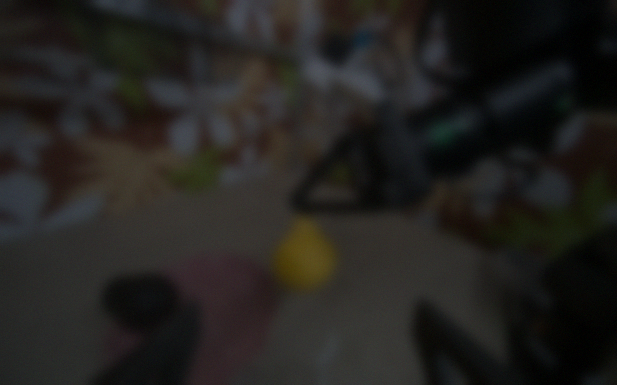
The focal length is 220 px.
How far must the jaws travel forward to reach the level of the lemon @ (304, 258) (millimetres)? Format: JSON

{"value_mm": 72}

